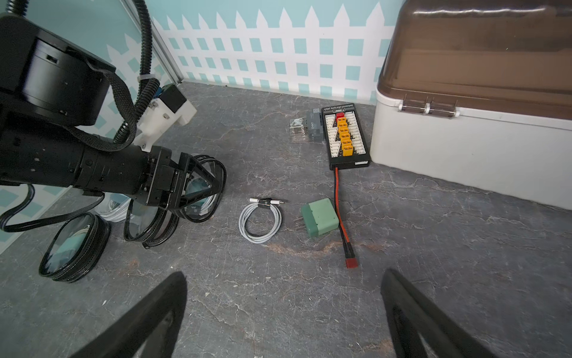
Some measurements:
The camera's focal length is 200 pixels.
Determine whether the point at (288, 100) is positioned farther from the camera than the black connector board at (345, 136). Yes
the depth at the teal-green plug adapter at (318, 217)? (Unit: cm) 28.6 cm
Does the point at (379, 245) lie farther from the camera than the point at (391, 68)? Yes
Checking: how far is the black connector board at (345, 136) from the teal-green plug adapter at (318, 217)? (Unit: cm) 15.5 cm
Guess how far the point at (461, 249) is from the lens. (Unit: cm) 25.5 cm
